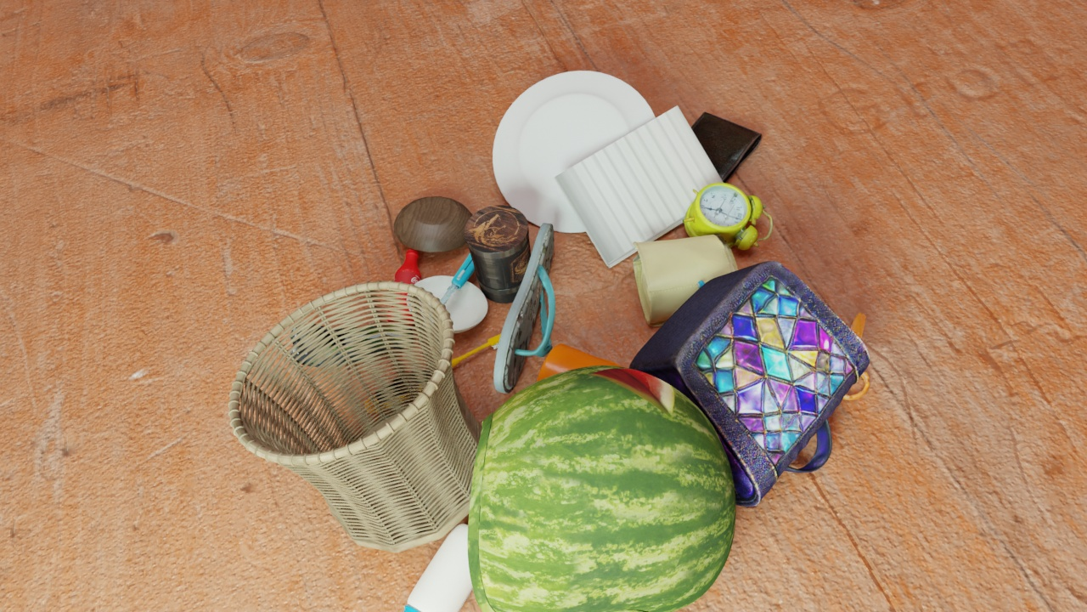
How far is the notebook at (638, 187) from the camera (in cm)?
107.0
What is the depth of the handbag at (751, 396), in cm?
83.8
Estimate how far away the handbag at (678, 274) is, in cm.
98.7
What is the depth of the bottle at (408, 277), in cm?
104.0
